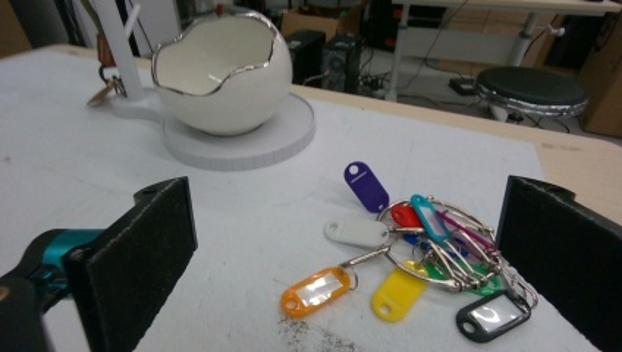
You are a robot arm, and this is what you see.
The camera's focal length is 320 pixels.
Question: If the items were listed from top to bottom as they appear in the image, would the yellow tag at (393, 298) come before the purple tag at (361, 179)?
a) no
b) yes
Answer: a

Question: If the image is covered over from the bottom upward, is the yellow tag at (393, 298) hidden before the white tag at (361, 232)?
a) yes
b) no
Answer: a

